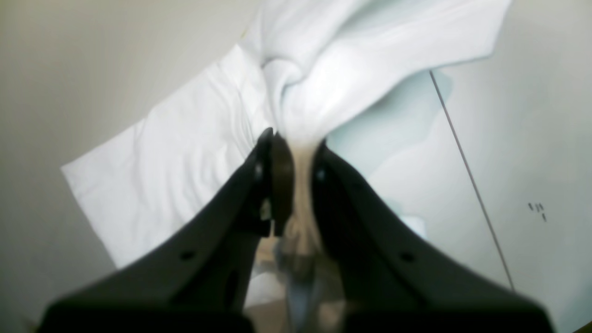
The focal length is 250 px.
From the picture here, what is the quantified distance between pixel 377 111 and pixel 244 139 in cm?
12.8

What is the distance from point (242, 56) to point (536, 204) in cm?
28.7

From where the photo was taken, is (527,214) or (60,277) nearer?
(527,214)

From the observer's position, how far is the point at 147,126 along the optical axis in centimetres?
27.6

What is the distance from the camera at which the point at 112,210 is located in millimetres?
293

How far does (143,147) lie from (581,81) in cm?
40.2

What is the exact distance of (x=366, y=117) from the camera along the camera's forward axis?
0.23m

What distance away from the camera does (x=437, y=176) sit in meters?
0.22

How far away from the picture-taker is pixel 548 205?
201 millimetres

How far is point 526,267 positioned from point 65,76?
511 millimetres

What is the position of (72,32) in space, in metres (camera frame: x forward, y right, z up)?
(0.290, -0.261, 0.156)

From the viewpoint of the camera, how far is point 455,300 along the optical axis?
46 mm

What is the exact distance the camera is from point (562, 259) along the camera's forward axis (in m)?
0.20

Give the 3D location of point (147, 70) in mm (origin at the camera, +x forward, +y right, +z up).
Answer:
(272, -161, 104)

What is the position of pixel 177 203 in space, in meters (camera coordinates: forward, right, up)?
(0.273, -0.128, -0.039)

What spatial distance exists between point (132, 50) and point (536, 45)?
37.8cm

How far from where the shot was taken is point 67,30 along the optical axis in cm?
29.2

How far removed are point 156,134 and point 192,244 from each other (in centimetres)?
25.4

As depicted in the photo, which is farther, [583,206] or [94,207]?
[94,207]

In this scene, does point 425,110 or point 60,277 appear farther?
point 60,277

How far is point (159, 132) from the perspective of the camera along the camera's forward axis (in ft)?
0.90
